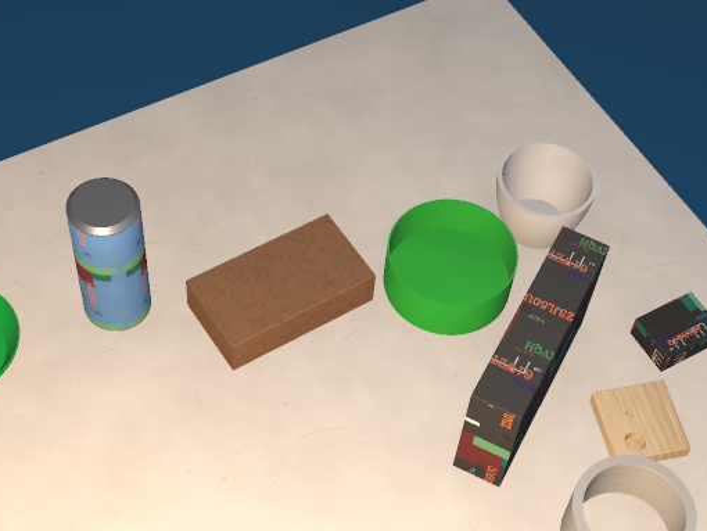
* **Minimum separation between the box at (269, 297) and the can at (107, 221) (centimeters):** 2.9
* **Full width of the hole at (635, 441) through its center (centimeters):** 1.7
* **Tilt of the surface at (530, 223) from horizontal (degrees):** 83
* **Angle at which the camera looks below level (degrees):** 54
